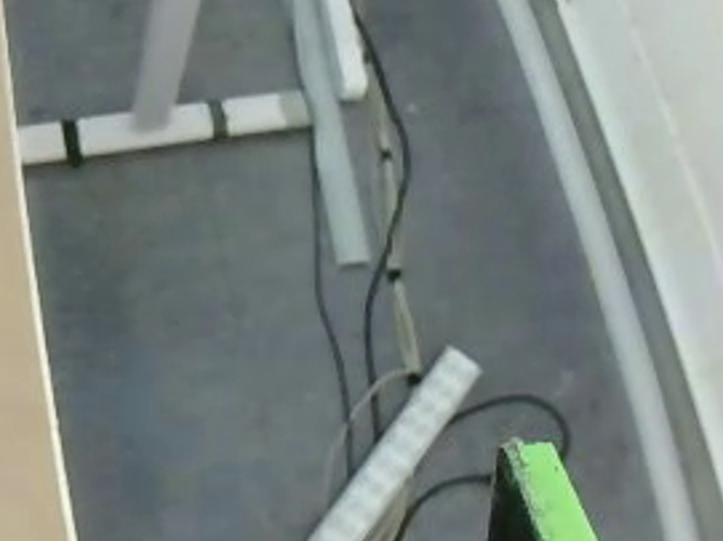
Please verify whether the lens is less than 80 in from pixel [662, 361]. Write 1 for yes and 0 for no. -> 1
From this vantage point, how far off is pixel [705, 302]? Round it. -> approximately 139 cm
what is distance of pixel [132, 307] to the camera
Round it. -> approximately 142 cm
